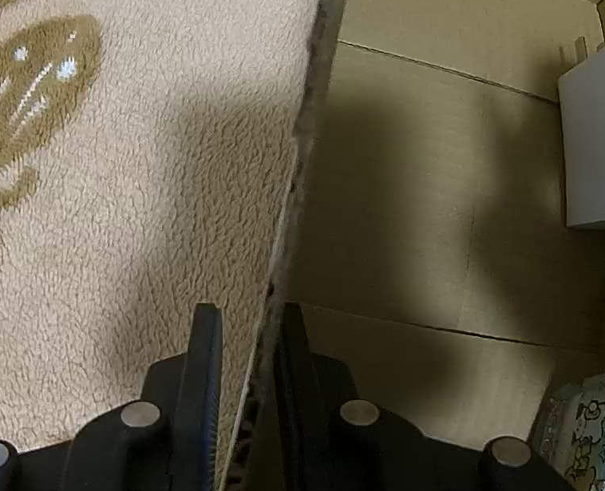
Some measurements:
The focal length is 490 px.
The butterfly-patterned blanket at (62, 119) appears at a camera distance of 19.0 centimetres.
Between the surface at (367, 160) and the surface at (482, 454), the more distant from the lens is the surface at (367, 160).
The distance between the lens and the surface at (428, 160) is 17.3 centimetres.
Of the surface at (80, 112) and the surface at (3, 465), the one in front from the camera's view is the surface at (3, 465).
The depth of the surface at (130, 163) is 18.3 centimetres.
Looking through the camera, the surface at (340, 219) is about 16.9 centimetres away.
